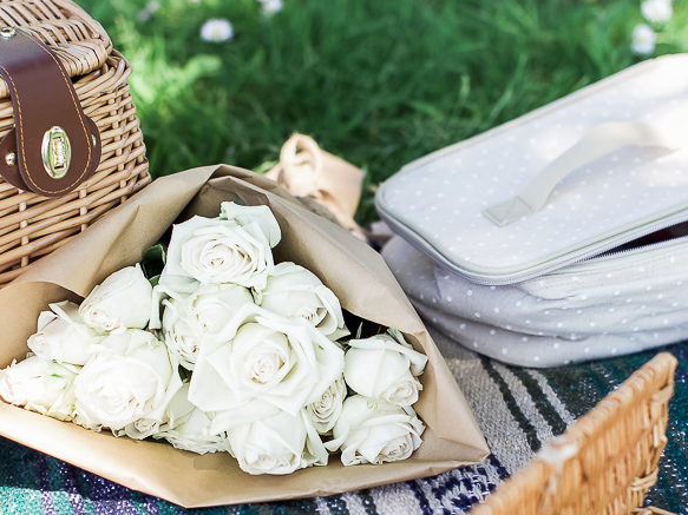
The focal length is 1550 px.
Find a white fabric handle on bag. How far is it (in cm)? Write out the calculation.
Location: (574, 162)
Edge pixels: (487, 216), (648, 124)
Size in the image = √((648 − 487)² + (216 − 124)²) = 185 px
Physical size ≈ 12.0 cm
Depth = focal length × physical size / size in the image = 1550 × 12.0 / 185 = 100.5 cm
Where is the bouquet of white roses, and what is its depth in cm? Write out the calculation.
Location: (224, 358)
Edge pixels: (35, 331), (418, 384)
Size in the image = √((418 − 35)² + (384 − 331)²) = 387 px
Physical size ≈ 22.3 cm
Depth = focal length × physical size / size in the image = 1550 × 22.3 / 387 = 89.3 cm
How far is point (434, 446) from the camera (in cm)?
92.9
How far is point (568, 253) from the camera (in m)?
0.969
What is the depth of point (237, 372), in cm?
86.1
